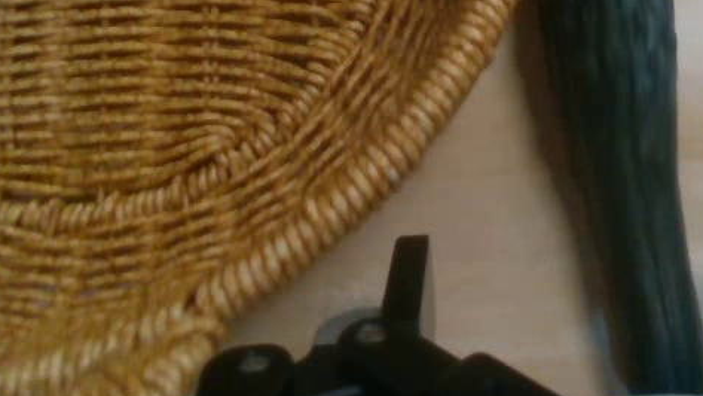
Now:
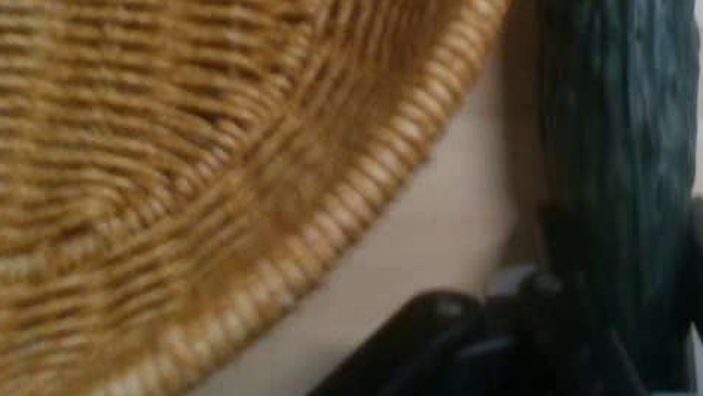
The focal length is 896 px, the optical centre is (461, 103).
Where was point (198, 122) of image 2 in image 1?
[290, 66]
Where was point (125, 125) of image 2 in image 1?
[230, 74]
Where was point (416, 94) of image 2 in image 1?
[476, 5]
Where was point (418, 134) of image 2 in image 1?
[480, 36]
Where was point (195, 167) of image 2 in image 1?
[293, 103]
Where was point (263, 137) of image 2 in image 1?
[346, 73]
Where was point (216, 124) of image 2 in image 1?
[305, 66]
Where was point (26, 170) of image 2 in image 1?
[153, 118]
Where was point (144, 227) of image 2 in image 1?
[257, 156]
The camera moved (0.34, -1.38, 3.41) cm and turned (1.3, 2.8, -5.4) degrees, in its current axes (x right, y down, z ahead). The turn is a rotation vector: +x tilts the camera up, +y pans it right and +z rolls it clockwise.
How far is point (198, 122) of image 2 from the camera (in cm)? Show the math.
Same point in image 1: (290, 66)
Lens distortion: small
Corrected for the turn = (290, 66) rotated by (-1.3, -2.8, 5.4) degrees = (248, 68)
Disparity in y = 68 − 122 = -54 px
Pixels from centre = 68 − 103 = -35 px
Depth = (focal length × move down − pixels from centre × move ahead) / disparity = (896 × (-1.38) − (-35) × 3.41) / (-54) = (-1236.48 − (-119.35)) / (-54) = -1117.13 / (-54) = 20.7 cm
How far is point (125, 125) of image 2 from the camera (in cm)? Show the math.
Same point in image 1: (230, 74)
Lens distortion: small
Corrected for the turn = (230, 74) rotated by (-1.3, -2.8, 5.4) degrees = (186, 70)
Disparity in x = 186 − 125 = 61 px
Pixels from centre = 186 − 461 = -275 px
Depth = (focal length × move right − pixels from centre × move ahead) / disparity = (896 × 0.34 − (-275) × 3.41) / 61 = (304.64 − (-937.75)) / 61 = 1242.39 / 61 = 20.4 cm
